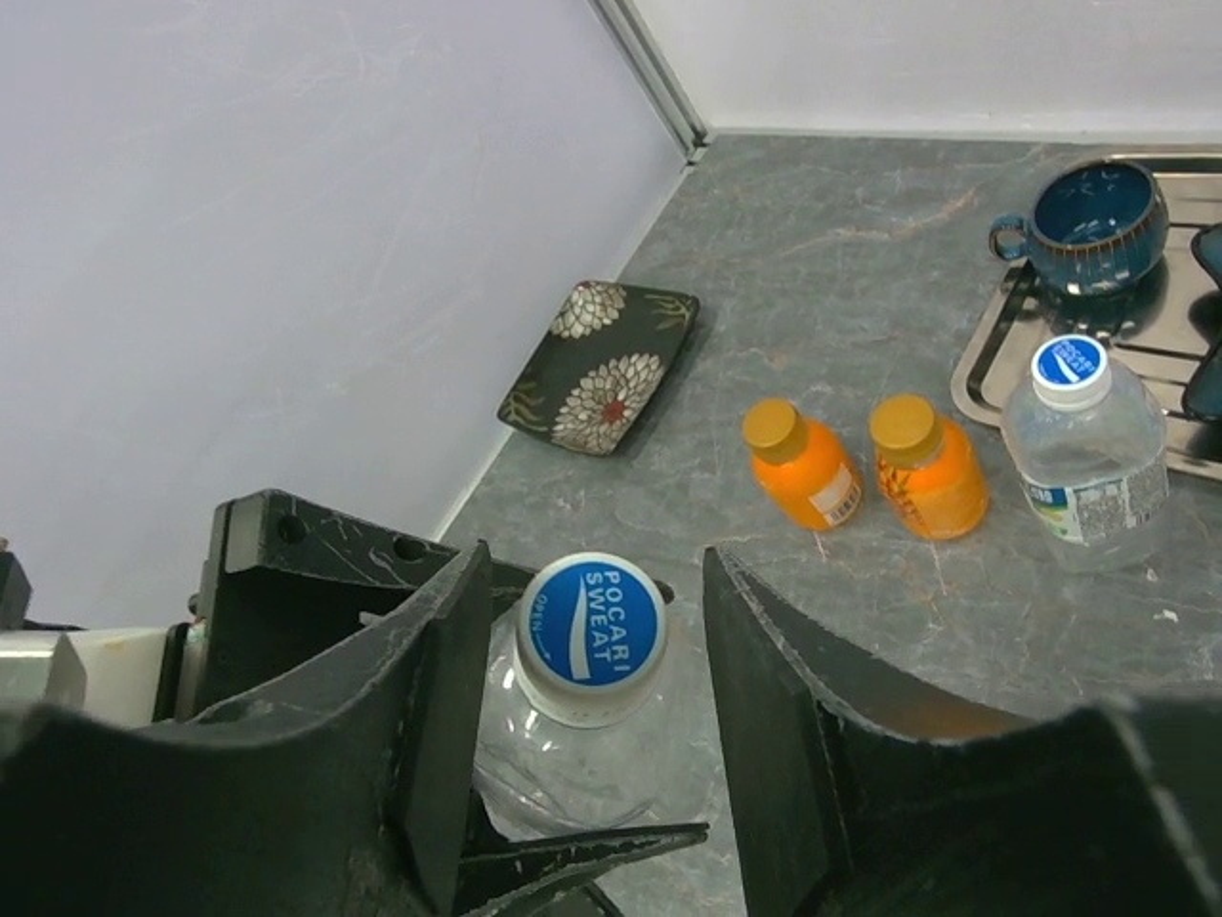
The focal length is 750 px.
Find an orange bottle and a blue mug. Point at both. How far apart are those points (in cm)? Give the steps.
Orange bottle: pixel (804, 467), depth ≈ 51.0 cm
Blue mug: pixel (1093, 256), depth ≈ 50.2 cm
Gap across the image ≈ 24.2 cm
Depth gap = 51.0 - 50.2 = 0.8 cm
Total distance = √(gap across the image² + depth gap²) = √(24.2² + 0.8²) = 24.2 cm
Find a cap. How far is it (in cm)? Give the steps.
Pixel: (592, 616)
Opposite edges: (516, 639), (665, 639)
Span in the image = 665 - 516 = 149 px
True span ≈ 2.8 cm
Depth = focal length × true span / span in the image = 750 × 2.8 / 149 = 14.1 cm
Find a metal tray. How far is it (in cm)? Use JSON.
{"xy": [1159, 325], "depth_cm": 50.8}
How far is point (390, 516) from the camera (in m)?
0.851
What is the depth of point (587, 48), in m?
0.825
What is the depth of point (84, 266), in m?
0.592
